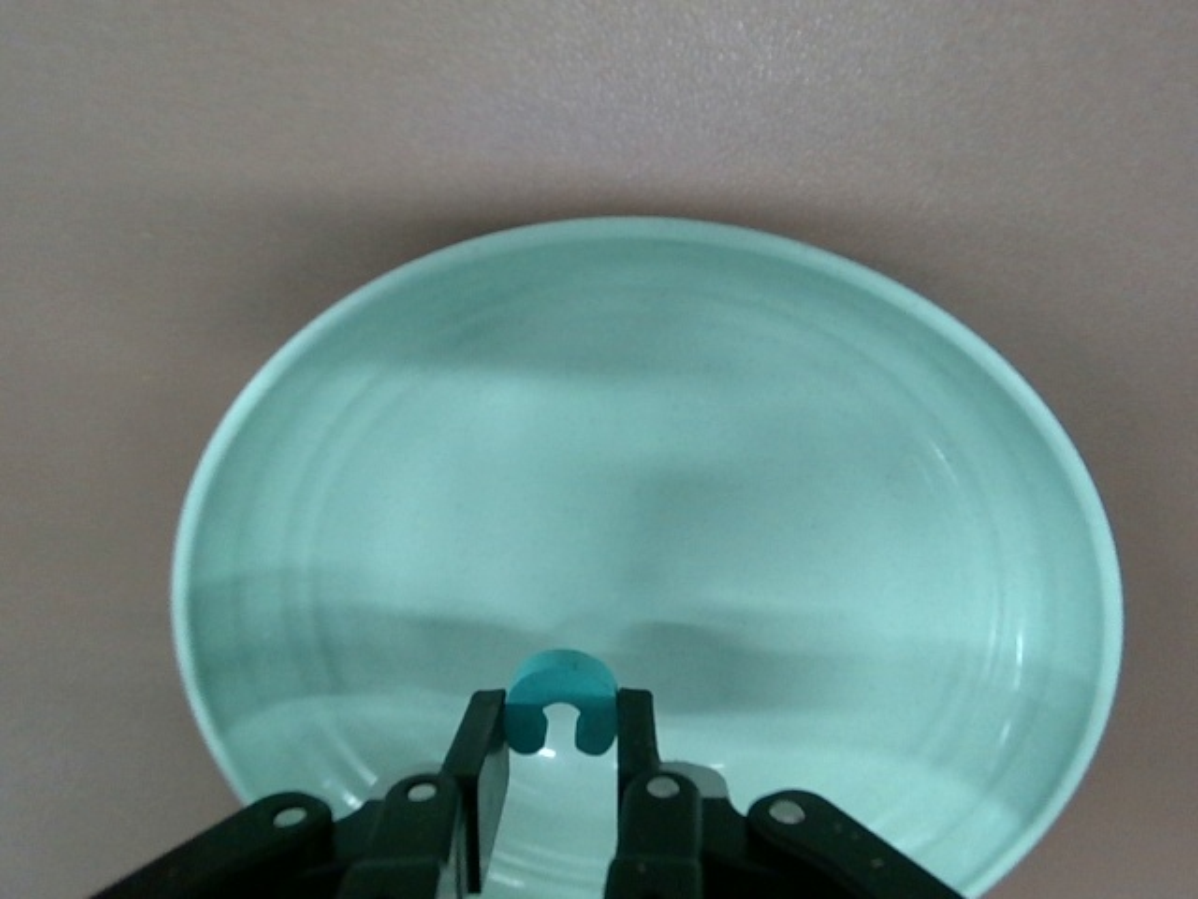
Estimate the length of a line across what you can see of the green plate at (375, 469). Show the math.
Real size ≈ 18.0 cm
Edges: (195, 476), (1119, 598)
Size in pixels = √((1119 − 195)² + (598 − 476)²) = 932 px
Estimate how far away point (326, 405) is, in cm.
14.6
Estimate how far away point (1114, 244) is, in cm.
14.0
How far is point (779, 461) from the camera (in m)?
0.15
